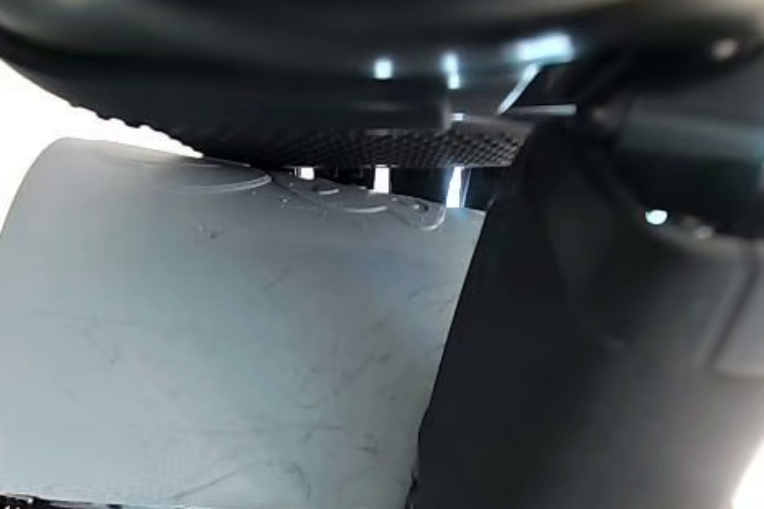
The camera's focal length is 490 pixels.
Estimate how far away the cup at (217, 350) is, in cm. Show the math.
True size ≈ 6.4 cm
Edge pixels: (190, 508), (249, 170)
Size in the image = sqrt((249 - 190)^2 + (508 - 170)^2) = 343 px
Distance = focal length * true size / size in the image = 490 * 6.4 / 343 = 9.1 cm
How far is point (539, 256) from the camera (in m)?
0.056
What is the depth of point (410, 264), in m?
0.090
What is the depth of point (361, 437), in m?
0.088
